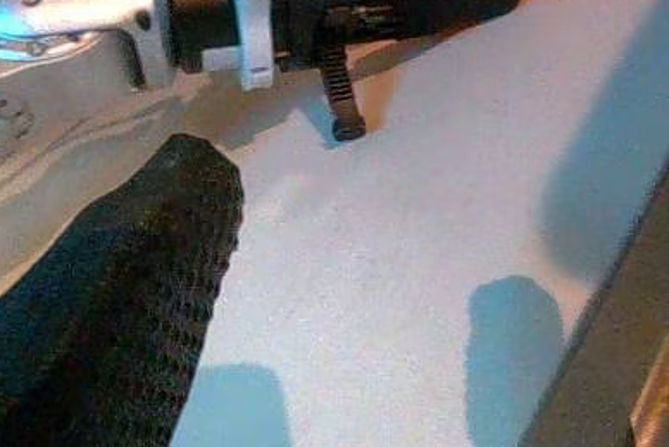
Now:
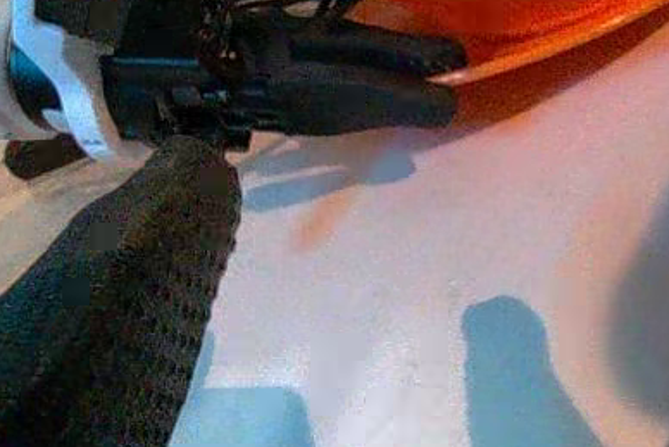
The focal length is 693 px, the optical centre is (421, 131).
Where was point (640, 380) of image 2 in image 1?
[567, 252]
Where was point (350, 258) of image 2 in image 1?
[312, 180]
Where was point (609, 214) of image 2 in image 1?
[543, 122]
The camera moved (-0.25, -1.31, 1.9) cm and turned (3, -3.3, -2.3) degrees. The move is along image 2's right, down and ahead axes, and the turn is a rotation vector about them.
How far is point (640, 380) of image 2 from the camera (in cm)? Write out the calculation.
Match in image 1: (567, 252)
Lens distortion: small
Without the rotation = (567, 252) rotated by (-3, 3.3, 2.3) degrees = (605, 298)
Parallax in y = 298 - 380 = -82 px
Pixels from centre = 298 - 131 = 167 px
Depth = (focal length × move down - pixels from centre × move ahead) / parallax = (693 × (-1.31) - 167 × 1.9) / (-82) = (-907.83 - 317.3) / (-82) = -1225.13 / (-82) = 14.9 cm
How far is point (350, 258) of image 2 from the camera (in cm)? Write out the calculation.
Match in image 1: (312, 180)
Lens distortion: small
Without the rotation = (312, 180) rotated by (-3, 3.3, 2.3) degrees = (350, 213)
Parallax in y = 213 - 258 = -45 px
Pixels from centre = 213 - 131 = 82 px
Depth = (focal length × move down - pixels from centre × move ahead) / parallax = (693 × (-1.31) - 82 × 1.9) / (-45) = (-907.83 - 155.8) / (-45) = -1063.63 / (-45) = 23.6 cm
